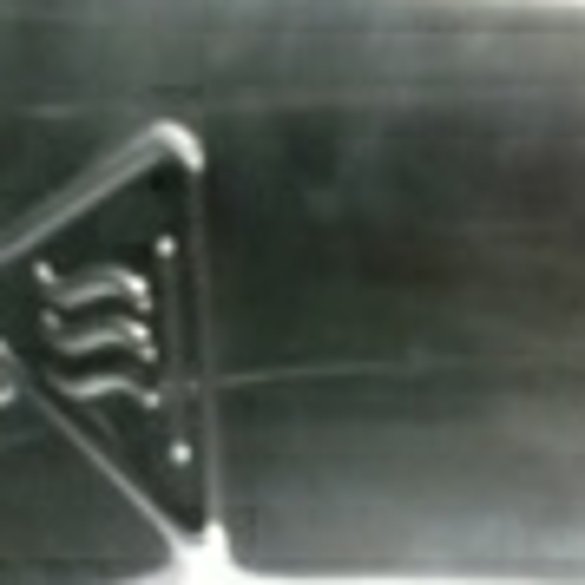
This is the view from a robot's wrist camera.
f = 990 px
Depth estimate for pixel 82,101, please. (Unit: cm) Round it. 7cm, roughly.
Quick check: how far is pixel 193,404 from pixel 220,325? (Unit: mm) 8mm or so.
